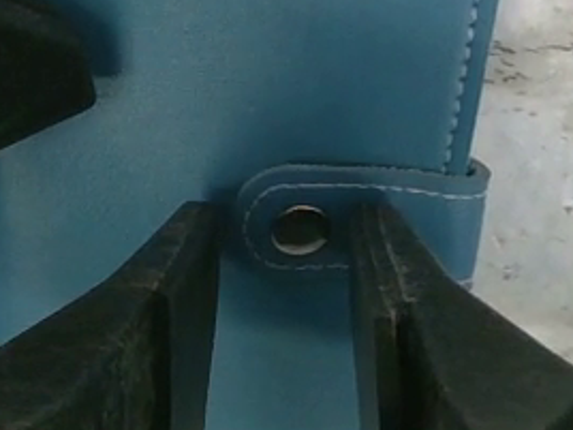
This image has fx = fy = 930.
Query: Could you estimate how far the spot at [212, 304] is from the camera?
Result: 14.7 centimetres
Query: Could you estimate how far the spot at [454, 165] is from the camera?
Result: 14.8 centimetres
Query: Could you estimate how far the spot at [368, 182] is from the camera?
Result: 14.8 centimetres
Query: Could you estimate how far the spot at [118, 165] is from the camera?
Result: 15.2 centimetres
